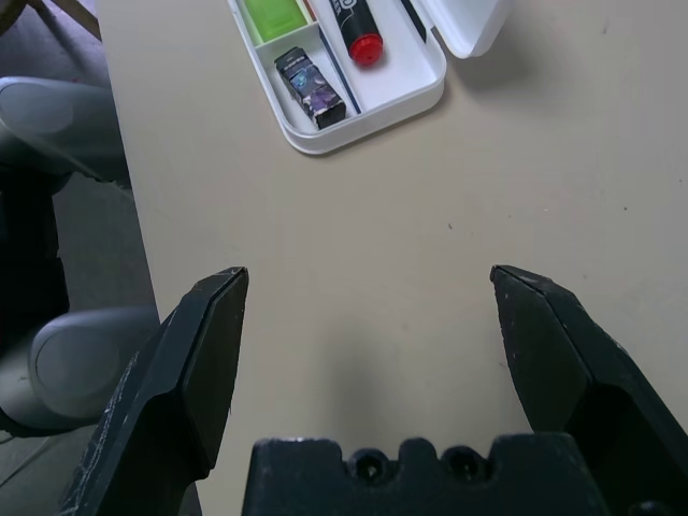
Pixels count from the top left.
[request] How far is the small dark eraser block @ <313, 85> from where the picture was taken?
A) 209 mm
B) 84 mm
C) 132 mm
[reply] A
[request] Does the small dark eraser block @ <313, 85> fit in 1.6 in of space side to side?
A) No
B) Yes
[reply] B
